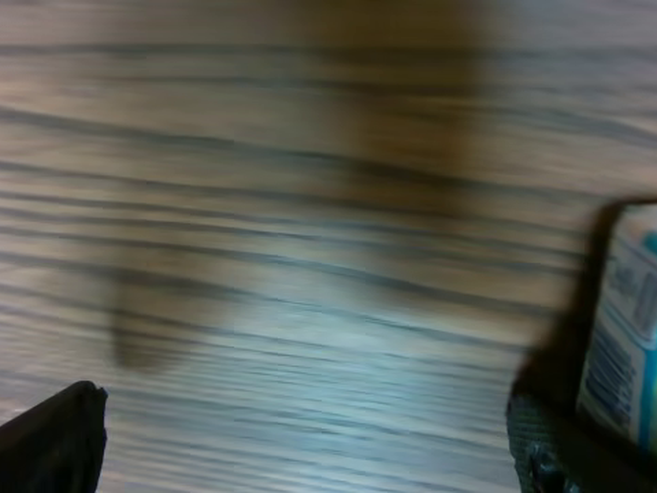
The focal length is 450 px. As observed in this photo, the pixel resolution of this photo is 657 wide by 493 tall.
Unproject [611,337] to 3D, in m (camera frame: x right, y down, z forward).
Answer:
(0.048, 0.016, 0.077)

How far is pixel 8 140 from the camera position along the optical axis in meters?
0.08

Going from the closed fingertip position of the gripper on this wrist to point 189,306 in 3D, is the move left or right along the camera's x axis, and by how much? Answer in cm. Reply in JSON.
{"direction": "left", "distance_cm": 2.7}

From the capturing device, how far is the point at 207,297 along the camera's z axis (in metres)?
0.09

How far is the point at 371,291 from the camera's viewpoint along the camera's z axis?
8.8 cm

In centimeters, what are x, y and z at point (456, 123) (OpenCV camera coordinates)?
(2.1, -2.0, 7.3)

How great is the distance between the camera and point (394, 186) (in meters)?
0.08

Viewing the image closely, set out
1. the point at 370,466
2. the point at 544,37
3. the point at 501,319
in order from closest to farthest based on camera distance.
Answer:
the point at 544,37
the point at 501,319
the point at 370,466

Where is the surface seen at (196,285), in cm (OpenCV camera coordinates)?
(-2.8, 0.8, 9.2)

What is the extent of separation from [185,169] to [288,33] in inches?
1.18

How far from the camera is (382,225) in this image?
0.269ft

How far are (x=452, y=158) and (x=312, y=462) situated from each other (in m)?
0.08

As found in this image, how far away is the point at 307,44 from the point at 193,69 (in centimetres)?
2.0

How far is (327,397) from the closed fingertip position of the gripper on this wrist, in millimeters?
7

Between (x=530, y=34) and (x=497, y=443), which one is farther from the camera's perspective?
(x=497, y=443)

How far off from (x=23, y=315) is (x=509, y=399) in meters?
0.11

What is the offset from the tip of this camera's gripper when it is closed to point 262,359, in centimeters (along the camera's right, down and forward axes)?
(-1.2, -0.9, 0.3)

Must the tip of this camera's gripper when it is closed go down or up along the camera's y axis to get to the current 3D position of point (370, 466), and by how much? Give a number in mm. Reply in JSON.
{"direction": "down", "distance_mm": 20}

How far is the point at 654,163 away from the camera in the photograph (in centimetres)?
7.3

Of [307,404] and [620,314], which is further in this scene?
[307,404]

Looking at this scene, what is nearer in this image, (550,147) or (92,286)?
(550,147)

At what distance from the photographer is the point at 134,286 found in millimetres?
94

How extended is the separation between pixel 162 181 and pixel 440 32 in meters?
0.06

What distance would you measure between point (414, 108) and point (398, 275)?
3.1 cm

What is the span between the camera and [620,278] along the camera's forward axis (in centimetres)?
7.5

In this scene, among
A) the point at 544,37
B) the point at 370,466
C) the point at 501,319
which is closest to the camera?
the point at 544,37

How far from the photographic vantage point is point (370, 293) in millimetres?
88
